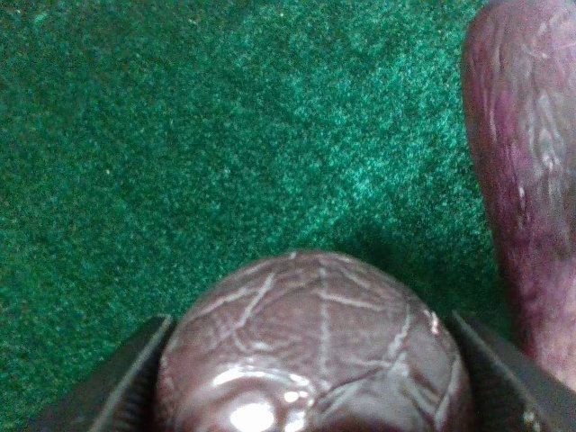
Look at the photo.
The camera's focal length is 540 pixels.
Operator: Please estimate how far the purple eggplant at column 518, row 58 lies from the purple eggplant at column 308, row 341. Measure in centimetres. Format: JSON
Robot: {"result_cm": 12.5}
